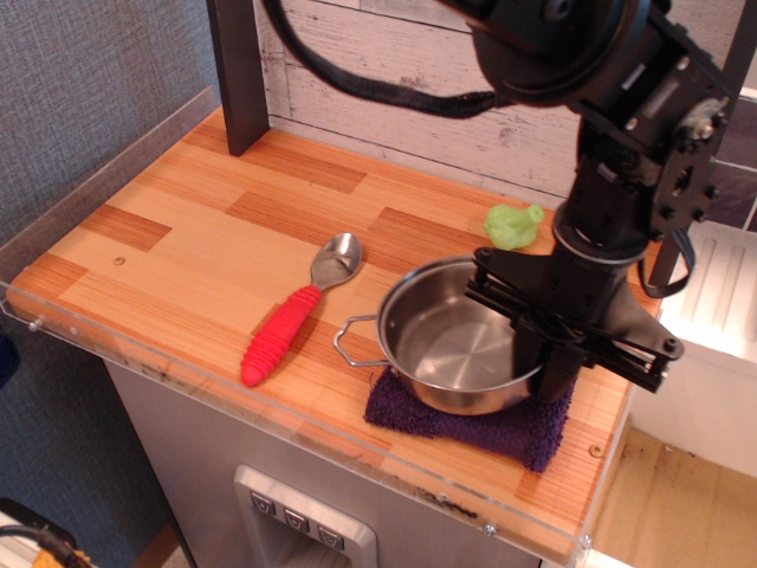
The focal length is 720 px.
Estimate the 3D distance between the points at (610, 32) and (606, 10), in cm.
0.6
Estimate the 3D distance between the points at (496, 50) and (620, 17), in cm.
3.5
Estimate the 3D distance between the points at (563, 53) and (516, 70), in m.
0.015
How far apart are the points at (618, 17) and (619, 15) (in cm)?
0.0
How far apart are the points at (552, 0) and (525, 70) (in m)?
0.025
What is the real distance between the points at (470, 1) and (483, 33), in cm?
2.9
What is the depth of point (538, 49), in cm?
17.4
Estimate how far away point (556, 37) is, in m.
0.175
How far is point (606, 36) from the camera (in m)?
0.176
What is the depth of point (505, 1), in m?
0.160
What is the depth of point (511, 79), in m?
0.193
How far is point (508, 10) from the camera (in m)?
0.160
